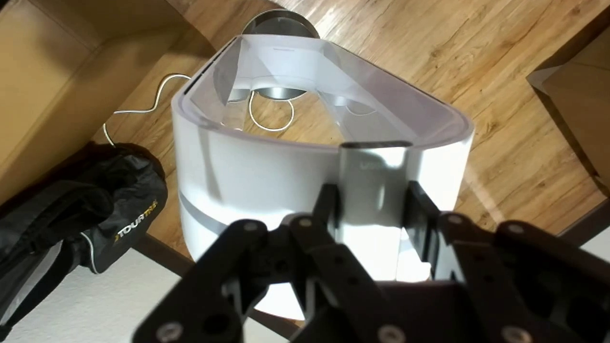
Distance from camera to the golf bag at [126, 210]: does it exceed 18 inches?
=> yes
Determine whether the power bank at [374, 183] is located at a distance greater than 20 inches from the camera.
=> no
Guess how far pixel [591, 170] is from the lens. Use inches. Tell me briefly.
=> About 57.5 inches.
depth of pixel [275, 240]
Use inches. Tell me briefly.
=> Somewhere near 4.9 inches.
